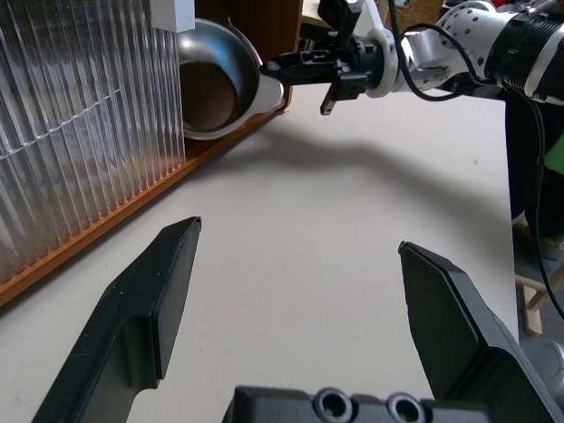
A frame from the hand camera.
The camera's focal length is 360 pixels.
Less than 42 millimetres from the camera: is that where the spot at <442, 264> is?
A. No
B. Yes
A.
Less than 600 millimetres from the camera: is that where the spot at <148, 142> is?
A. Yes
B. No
A.
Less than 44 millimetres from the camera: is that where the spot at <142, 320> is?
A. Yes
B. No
B.
